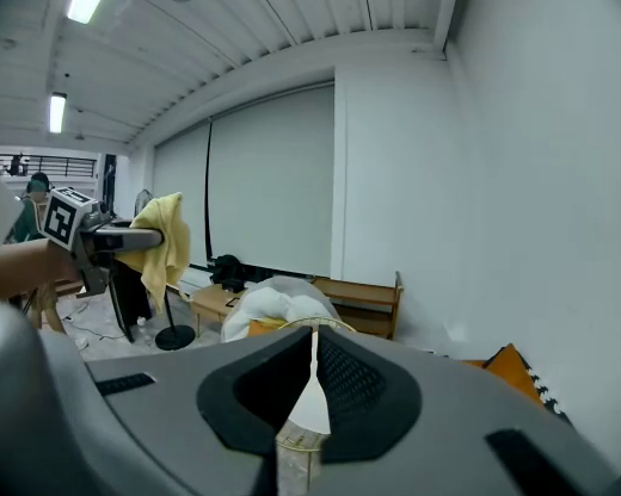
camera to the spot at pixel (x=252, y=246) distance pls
The depth of the spot at pixel (x=252, y=246) is 2093 millimeters.
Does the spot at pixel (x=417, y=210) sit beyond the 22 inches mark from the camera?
yep
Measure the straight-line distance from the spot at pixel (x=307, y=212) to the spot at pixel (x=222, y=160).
The estimated distance from the spot at pixel (x=222, y=160) to the spot at pixel (x=307, y=212) is 1448 millimeters.
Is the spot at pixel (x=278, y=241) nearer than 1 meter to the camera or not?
nope
